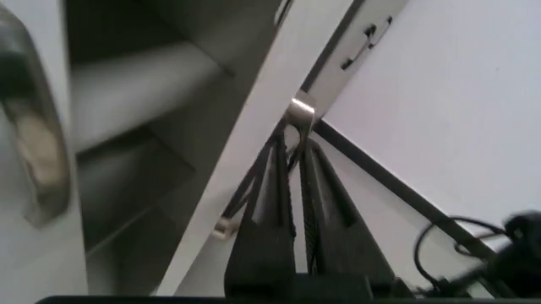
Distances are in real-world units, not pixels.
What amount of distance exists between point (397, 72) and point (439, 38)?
0.578 ft

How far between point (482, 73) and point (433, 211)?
62.5cm

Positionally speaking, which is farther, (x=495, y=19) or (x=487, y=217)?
(x=487, y=217)

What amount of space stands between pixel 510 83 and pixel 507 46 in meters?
0.126

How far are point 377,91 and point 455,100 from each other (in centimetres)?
28.9

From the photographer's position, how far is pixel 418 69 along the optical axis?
1.059 metres

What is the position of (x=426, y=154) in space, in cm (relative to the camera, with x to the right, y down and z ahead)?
(69.0, -0.1, 119.4)

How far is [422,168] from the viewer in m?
1.233

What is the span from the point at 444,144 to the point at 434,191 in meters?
0.237

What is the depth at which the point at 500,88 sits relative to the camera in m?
0.964

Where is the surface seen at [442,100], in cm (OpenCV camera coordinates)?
(68.2, -21.3, 106.9)

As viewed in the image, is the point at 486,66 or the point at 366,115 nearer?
the point at 486,66

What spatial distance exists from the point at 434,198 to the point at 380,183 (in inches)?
9.48

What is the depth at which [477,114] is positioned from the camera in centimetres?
103.5

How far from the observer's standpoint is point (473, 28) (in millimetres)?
919

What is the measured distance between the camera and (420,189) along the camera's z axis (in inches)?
50.35

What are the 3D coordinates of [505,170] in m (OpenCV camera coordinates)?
(0.941, 0.063, 1.074)

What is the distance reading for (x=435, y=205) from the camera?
128.2cm

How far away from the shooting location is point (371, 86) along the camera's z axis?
1175 mm

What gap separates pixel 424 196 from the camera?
1.279 m
